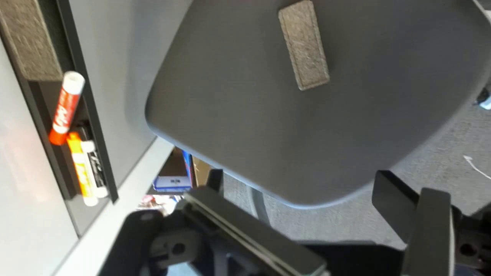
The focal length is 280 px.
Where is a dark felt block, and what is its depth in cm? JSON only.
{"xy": [304, 44], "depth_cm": 44.1}
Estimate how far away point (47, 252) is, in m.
0.404
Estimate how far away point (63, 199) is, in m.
0.431
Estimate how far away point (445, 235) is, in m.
0.090
